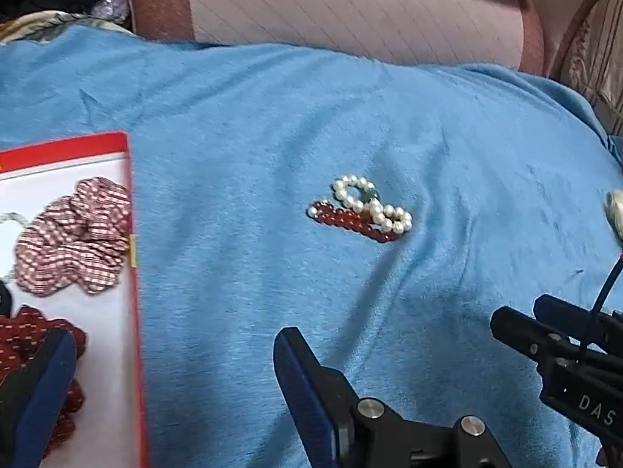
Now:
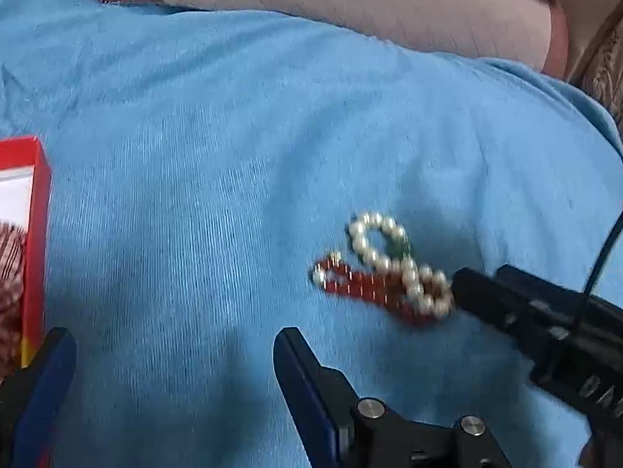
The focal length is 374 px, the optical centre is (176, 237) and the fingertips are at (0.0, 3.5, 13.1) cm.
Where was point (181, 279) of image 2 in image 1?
[223, 210]
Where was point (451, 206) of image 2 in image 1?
[409, 169]
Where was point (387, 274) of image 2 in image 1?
[361, 211]
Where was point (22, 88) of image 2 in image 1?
[99, 105]
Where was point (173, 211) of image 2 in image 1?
[216, 175]
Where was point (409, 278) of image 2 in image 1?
[376, 213]
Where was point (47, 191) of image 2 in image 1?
[130, 169]
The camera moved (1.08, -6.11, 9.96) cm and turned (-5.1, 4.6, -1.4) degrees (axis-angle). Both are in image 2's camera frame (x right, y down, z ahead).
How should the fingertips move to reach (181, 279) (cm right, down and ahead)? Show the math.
Match in image 1: (223, 210)
Lens distortion: small
With the camera's turn undone = (223, 210) rotated by (5.1, -4.6, 1.4) degrees = (194, 177)
Parallax in y = 177 - 279 = -102 px
Pixels from centre = 177 - 237 = -60 px
Depth = (focal length * move down - pixels from centre * move ahead) / parallax = (374 * (-6.11) - (-60) * 9.96) / (-102) = (-2285.14 - (-597.6)) / (-102) = -1687.54 / (-102) = 16.5 cm
Right of the camera = (x - centre x) * depth / focal length = (181 - 176) * 16.5 / 374 = 0.2 cm
Down from the camera = (y - centre y) * depth / focal length = (279 - 237) * 16.5 / 374 = 1.9 cm
Offset = (right, down, depth) - fingertips = (0.2, 1.9, 16.5) - (0.0, 3.5, 13.1) = (0.2, -1.6, 3.4) cm
Between the fingers? no
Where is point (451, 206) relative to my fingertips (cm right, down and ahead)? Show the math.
Match in image 1: (409, 169)
Lens distortion: too large to triangulate
Estimated depth ≈ 19.0 cm
Right of the camera ≈ 17.5 cm
Down from the camera ≈ -2.0 cm
Offset = (right, down, depth) - fingertips = (17.5, -2.0, 19.0) - (0.0, 3.5, 13.1) = (17.5, -5.5, 5.9) cm
Between the fingers? no
